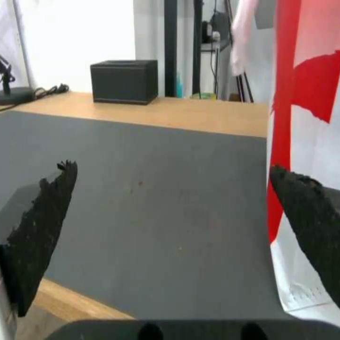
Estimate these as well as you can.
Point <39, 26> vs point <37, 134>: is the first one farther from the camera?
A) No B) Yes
B)
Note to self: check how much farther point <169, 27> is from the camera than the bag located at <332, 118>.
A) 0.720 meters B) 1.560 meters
A)
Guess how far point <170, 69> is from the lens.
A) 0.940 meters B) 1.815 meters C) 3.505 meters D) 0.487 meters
A)
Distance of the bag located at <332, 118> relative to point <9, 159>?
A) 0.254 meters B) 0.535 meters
B)
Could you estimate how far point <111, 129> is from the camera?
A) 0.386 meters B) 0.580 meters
B)
